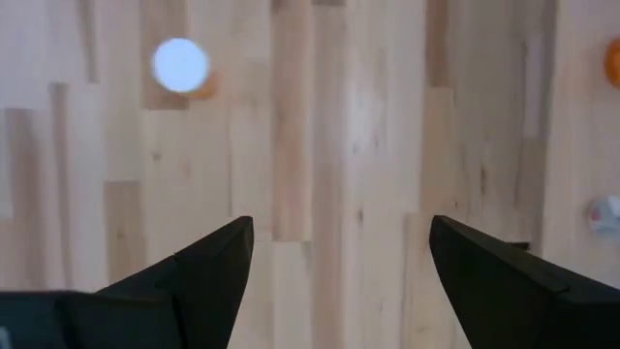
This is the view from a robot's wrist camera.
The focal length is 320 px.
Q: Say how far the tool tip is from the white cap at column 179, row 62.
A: 0.226m.
